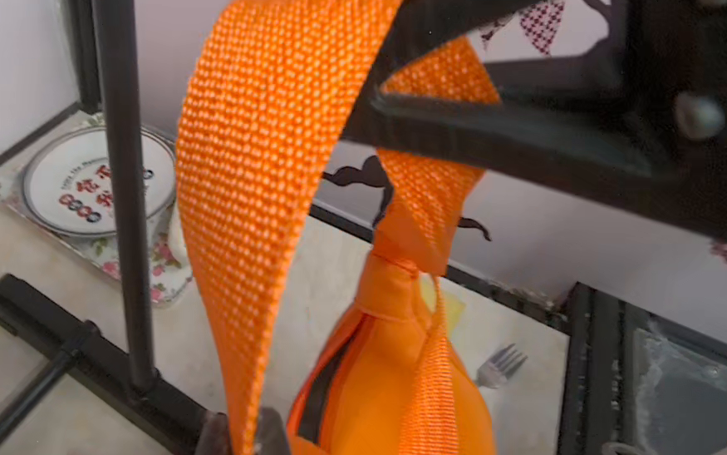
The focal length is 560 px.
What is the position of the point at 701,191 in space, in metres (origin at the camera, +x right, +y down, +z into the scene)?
(0.052, -0.007, 0.106)

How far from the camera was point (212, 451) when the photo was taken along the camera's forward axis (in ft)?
0.28

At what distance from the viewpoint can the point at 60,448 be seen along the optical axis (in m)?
0.47

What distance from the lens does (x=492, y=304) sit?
28.27 inches

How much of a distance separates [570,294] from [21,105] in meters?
0.79

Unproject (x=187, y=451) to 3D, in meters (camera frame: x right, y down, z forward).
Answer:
(-0.153, 0.177, 0.484)

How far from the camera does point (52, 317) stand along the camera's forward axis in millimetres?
510

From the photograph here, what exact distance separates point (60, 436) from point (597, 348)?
56.5 cm

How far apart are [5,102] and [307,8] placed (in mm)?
802

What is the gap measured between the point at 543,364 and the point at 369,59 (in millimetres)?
639

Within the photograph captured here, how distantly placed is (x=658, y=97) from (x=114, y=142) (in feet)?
0.99

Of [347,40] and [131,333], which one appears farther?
[131,333]

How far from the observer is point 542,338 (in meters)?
0.70

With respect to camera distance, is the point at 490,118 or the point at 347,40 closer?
the point at 347,40

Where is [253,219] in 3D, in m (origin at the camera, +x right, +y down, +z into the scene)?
(-0.017, -0.001, 0.084)

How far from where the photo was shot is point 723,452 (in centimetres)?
40.7

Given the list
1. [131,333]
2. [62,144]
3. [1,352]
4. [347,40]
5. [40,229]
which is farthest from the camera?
[62,144]

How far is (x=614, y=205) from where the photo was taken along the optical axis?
112mm

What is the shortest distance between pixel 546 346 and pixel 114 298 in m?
0.48

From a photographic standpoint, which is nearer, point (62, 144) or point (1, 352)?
point (1, 352)

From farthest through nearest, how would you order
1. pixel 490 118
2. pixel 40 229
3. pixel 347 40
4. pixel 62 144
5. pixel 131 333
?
pixel 62 144 > pixel 40 229 > pixel 131 333 > pixel 490 118 > pixel 347 40

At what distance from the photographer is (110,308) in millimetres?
577

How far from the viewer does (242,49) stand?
0.09m
